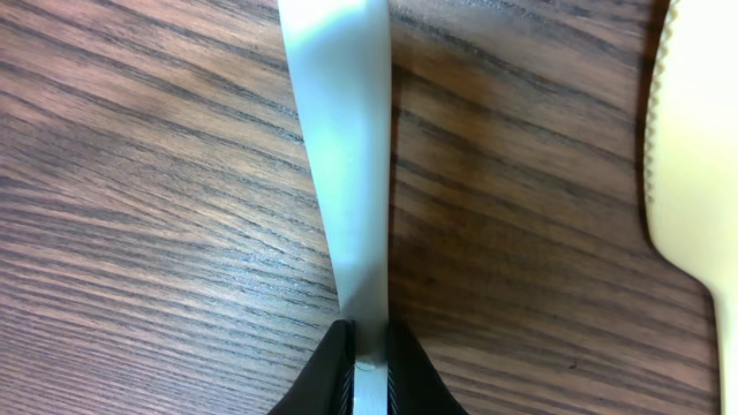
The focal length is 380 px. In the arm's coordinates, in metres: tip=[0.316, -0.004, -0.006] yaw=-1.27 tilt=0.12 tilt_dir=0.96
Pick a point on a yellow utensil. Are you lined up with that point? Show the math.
Yellow utensil: at (690, 161)
Going straight down, the gripper lands at: (366, 333)
Gap right in the image: about 0.067 m
Gap up in the image: about 0.047 m
Image right, in the arm's axes = (cos(yaw), sin(yaw)) = (cos(-1.27), sin(-1.27)) = (0.296, -0.955)
Image up, in the arm's axes = (-sin(yaw), cos(yaw)) = (0.955, 0.296)
Move = gap right * image right + gap up * image up = 0.067 * (0.296, -0.955) + 0.047 * (0.955, 0.296) = (0.065, -0.050) m
Target = tip + move = (0.316, -0.004) + (0.065, -0.050) = (0.381, -0.054) m
Distance to move = sqrt(0.065^2 + (-0.050)^2) = 0.082 m
Lined up (within 0.02 m)? 0.082 >= 0.02, so no
